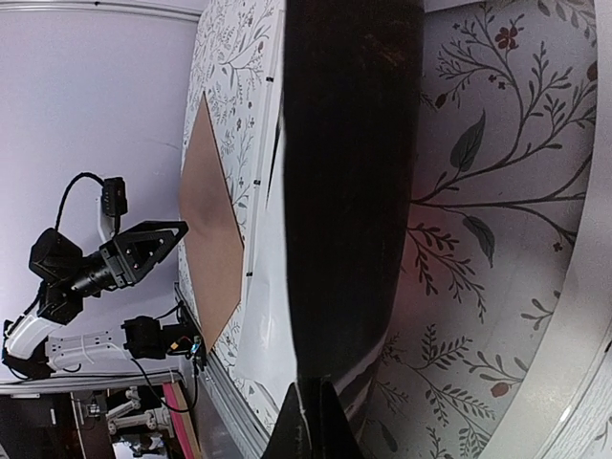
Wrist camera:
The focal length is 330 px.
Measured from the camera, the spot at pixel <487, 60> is 13.0cm away.
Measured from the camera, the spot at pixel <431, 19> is 15.4cm away.
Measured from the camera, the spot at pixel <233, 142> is 41.9cm away.
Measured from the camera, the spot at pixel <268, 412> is 35.6cm away.
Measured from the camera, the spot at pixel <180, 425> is 78.6cm away.
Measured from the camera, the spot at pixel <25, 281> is 59.9cm away.
